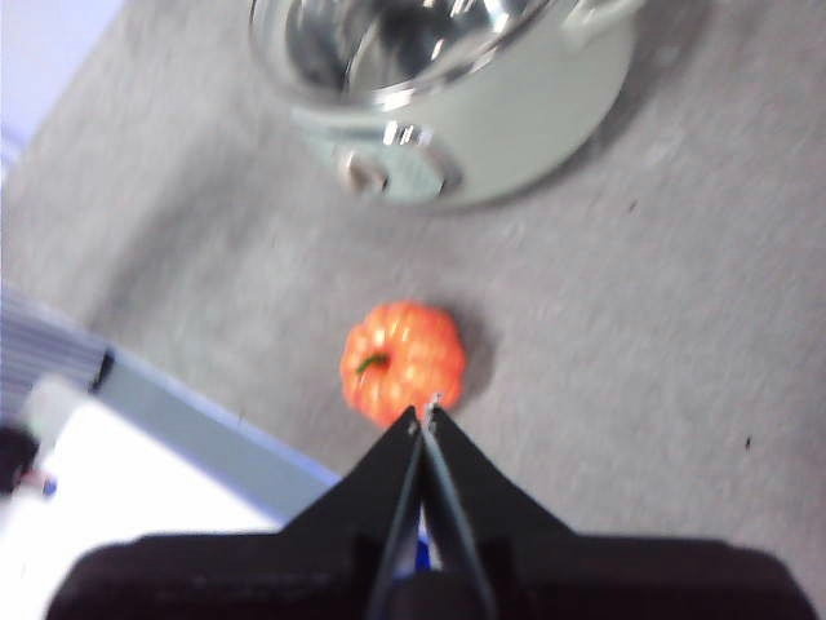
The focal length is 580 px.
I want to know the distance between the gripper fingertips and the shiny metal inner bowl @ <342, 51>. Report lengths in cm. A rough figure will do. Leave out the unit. 42
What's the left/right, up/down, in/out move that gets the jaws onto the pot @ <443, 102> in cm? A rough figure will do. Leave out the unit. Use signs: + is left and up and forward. (-1, 6, 23)
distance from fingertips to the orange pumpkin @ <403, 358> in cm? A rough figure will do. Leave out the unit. 23
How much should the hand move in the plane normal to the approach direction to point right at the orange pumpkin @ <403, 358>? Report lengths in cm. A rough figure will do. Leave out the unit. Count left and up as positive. (1, -9)
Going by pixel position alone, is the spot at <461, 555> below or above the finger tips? below
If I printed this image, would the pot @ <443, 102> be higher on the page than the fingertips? yes
